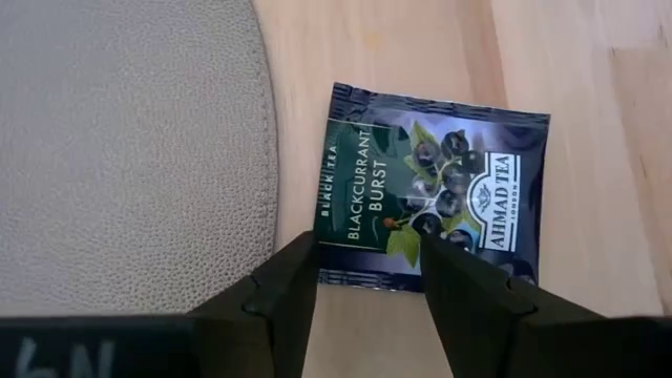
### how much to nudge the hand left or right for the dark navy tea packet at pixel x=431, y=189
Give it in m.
Right: 0.018 m

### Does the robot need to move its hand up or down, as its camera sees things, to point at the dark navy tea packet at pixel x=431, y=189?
Up

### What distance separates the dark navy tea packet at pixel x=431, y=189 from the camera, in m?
0.104 m

